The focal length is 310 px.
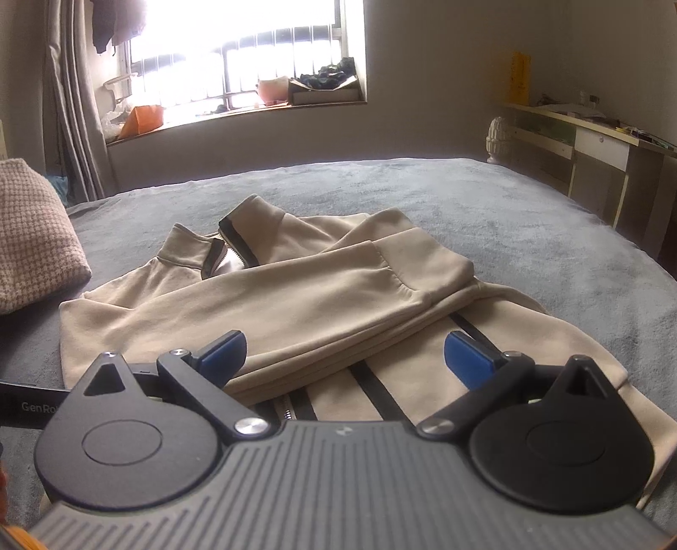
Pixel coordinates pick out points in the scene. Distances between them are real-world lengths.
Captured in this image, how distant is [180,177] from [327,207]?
124.2 centimetres

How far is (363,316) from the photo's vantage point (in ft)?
0.963

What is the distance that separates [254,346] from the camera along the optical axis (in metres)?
0.262

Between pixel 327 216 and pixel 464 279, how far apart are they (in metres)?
0.234

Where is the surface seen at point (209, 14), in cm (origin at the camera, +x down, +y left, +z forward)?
(-174.3, 94.3, 158.7)

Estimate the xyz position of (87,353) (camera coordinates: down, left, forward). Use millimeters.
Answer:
(94, 258, 234)

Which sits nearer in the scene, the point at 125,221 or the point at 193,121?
the point at 125,221

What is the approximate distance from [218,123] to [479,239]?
1382mm

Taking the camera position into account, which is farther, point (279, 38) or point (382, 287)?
point (279, 38)

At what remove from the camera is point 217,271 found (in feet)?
1.306

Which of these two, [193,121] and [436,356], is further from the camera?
[193,121]

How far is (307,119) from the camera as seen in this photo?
4.585 ft

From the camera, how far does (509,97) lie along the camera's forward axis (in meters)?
1.343

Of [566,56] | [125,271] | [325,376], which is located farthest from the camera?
[566,56]

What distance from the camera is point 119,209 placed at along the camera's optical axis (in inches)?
26.88

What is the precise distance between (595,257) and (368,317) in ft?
1.268

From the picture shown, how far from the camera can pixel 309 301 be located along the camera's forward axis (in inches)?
12.40

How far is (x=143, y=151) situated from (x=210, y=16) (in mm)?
1182

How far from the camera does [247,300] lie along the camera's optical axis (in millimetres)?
320

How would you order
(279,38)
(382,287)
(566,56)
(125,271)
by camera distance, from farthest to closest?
(279,38)
(566,56)
(125,271)
(382,287)

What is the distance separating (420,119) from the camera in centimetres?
142.0

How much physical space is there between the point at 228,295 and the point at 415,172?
53.7cm

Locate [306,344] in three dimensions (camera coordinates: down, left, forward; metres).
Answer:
(0.066, 0.029, 0.244)
